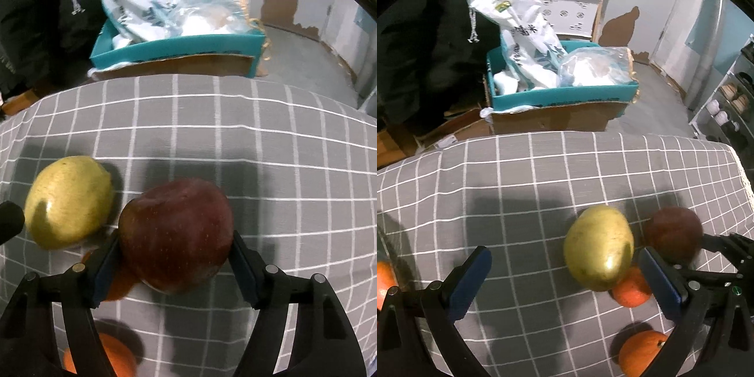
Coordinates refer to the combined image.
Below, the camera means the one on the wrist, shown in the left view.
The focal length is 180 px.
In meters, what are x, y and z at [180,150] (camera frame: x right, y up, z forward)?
(-0.007, 0.034, 0.160)

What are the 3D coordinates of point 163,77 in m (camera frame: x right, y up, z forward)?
(-0.024, 0.115, 0.158)

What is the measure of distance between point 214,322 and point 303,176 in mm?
154

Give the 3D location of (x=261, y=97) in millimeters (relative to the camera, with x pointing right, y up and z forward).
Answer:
(75, 90, 152)

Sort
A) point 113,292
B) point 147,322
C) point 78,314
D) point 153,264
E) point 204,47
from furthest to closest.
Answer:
point 204,47 → point 147,322 → point 113,292 → point 153,264 → point 78,314

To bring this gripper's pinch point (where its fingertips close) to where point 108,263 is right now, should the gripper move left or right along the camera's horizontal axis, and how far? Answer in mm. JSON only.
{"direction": "left", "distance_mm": 32}

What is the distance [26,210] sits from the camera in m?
0.09

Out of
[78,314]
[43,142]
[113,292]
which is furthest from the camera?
[43,142]

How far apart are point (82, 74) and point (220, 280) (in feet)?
2.59

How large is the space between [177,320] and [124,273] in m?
0.07

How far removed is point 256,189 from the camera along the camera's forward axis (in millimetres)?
149

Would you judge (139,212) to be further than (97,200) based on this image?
No

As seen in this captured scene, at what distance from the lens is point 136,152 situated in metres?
0.16

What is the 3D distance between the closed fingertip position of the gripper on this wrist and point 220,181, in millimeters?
60

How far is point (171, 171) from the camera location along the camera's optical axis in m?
0.16

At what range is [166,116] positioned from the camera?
162 mm

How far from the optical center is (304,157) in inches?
5.89

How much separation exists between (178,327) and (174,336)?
1.1cm

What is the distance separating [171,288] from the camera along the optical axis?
0.08 meters

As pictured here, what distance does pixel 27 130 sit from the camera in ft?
0.53

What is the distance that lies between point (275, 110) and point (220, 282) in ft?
0.55

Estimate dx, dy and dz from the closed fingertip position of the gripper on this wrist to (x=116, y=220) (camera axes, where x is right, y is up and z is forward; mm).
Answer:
(-56, 7, 18)

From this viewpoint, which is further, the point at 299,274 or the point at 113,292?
the point at 299,274

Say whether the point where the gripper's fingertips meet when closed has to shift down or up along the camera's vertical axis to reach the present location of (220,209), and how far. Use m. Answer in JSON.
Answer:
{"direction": "up", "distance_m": 0.025}

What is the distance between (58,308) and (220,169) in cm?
22.0

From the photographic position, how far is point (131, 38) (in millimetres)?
293

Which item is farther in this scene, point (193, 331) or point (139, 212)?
point (193, 331)
